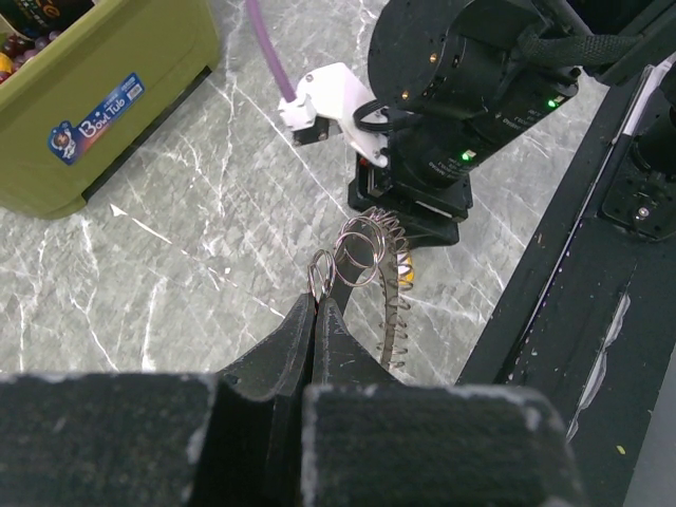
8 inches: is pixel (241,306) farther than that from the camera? yes
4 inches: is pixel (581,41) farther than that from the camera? yes
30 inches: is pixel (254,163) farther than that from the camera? no
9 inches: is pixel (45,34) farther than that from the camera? yes
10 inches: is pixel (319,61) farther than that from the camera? yes
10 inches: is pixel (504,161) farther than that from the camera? yes
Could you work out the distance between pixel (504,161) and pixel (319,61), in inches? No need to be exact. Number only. 11
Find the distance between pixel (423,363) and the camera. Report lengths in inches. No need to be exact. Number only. 15
